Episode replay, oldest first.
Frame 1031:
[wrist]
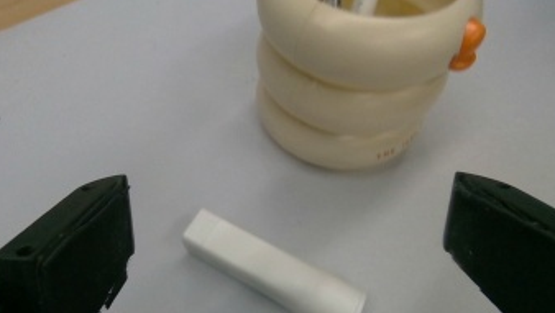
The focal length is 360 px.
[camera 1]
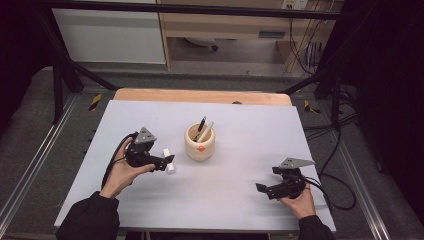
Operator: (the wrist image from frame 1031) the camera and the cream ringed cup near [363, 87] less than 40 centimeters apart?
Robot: Yes
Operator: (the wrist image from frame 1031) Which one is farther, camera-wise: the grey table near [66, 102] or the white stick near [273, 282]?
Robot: The grey table
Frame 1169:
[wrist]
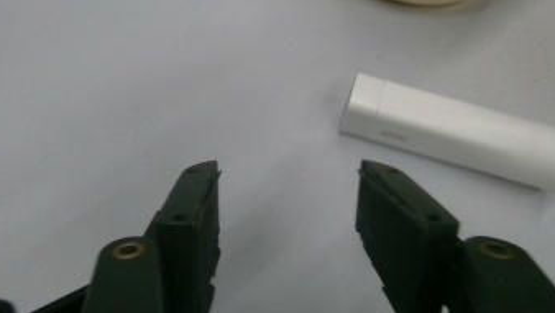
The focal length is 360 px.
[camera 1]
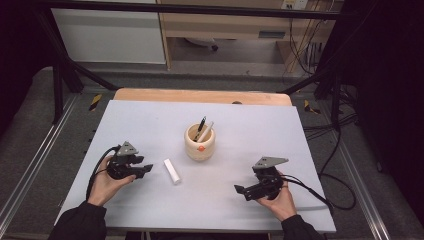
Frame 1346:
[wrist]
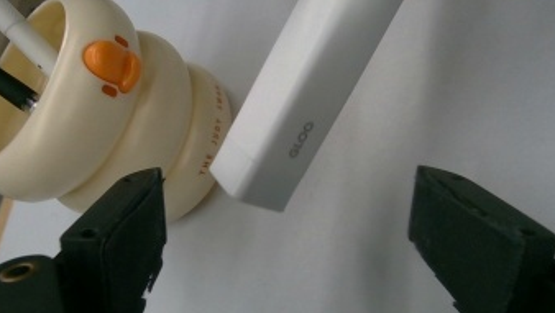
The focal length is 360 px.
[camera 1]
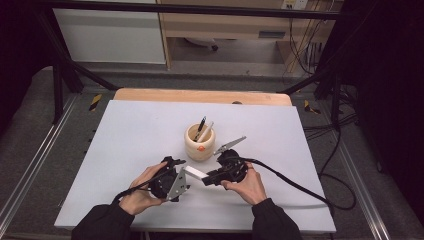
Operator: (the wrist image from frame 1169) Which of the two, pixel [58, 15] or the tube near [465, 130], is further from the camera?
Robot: Pixel [58, 15]
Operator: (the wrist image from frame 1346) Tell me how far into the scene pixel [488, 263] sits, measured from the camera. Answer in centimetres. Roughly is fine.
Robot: 7 centimeters
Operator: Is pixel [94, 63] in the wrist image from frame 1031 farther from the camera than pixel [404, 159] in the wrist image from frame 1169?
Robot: Yes
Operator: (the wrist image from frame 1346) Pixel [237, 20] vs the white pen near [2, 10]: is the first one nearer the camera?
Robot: No
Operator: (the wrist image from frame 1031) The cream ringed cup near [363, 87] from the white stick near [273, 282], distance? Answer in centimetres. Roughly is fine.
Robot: 10 centimeters
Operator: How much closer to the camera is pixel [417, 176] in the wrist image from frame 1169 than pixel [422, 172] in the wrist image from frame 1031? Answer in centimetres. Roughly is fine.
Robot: 7 centimeters
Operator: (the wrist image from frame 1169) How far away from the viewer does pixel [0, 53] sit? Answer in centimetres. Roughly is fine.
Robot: 17 centimeters
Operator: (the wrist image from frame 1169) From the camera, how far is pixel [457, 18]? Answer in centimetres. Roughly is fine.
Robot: 20 centimeters
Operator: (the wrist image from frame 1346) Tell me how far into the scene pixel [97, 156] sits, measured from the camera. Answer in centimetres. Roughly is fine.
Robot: 14 centimeters
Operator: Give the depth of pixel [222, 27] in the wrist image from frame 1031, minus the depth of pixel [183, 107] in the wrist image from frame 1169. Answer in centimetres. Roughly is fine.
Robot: 13 centimeters
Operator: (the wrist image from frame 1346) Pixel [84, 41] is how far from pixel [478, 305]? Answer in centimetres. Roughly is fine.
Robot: 15 centimeters
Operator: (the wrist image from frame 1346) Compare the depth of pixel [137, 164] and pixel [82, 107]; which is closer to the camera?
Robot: Pixel [82, 107]
